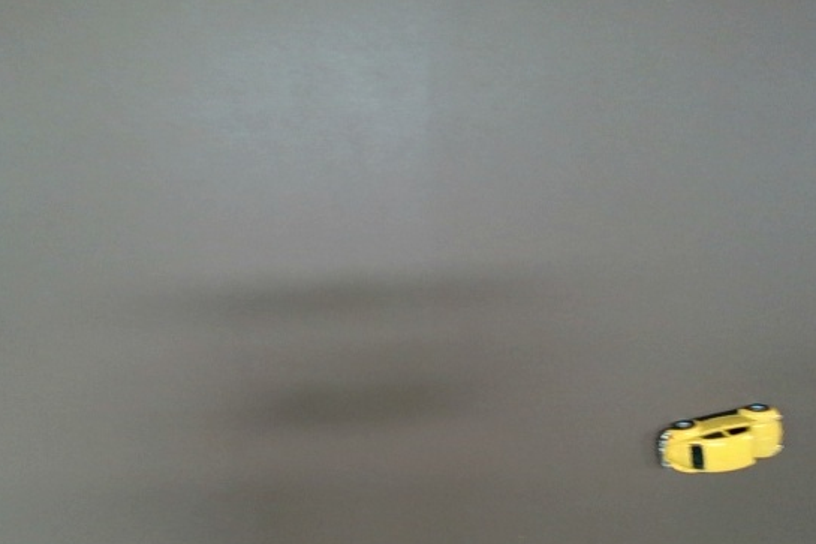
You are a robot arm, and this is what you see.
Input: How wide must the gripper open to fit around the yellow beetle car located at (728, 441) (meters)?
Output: 0.052
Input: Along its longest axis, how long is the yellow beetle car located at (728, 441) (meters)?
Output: 0.112
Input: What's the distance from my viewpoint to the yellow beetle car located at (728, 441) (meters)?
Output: 0.510
